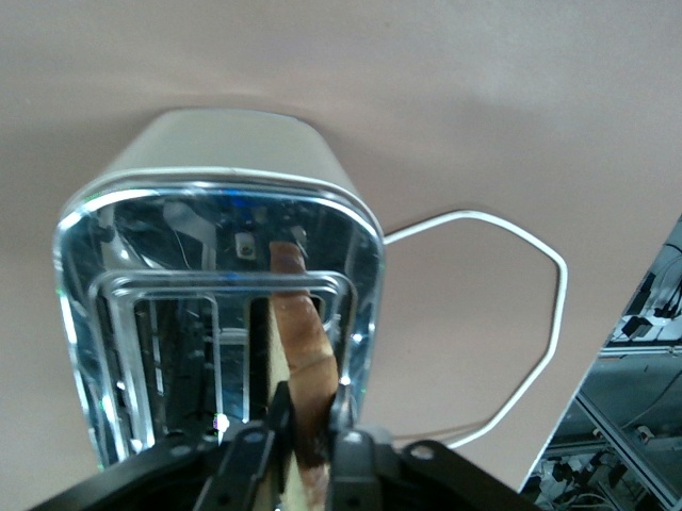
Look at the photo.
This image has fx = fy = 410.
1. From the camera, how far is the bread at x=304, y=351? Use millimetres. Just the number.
140
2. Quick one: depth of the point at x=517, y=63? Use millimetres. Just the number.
353
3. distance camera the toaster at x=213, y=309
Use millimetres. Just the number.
198
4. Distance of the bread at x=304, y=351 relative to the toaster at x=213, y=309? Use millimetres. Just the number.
76
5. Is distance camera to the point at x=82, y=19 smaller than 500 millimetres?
Yep
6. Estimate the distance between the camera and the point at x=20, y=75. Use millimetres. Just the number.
285
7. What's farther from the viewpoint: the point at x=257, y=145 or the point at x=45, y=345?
point at x=45, y=345
